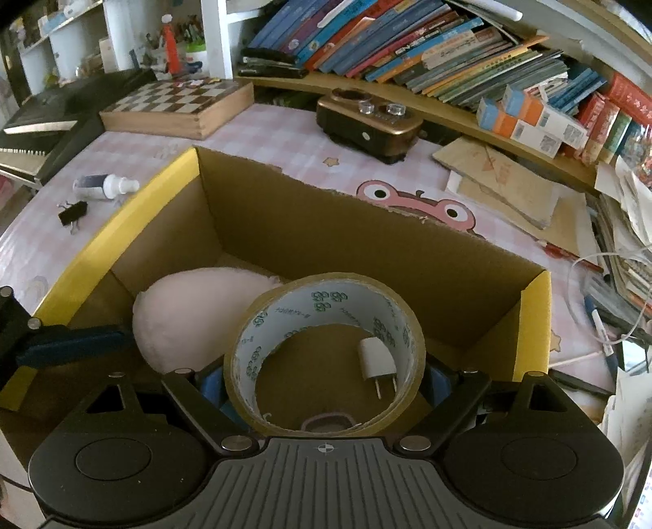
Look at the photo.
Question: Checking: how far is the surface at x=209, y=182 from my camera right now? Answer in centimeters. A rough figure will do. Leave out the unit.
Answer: 19

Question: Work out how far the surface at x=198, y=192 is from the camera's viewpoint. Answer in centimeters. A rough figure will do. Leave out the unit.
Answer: 20

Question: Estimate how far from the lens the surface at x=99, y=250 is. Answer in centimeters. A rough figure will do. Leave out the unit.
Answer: 14

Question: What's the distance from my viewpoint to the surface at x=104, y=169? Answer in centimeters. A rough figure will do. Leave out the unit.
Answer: 36

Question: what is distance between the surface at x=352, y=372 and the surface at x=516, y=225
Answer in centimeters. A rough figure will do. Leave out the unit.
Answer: 27

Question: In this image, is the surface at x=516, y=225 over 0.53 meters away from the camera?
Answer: No

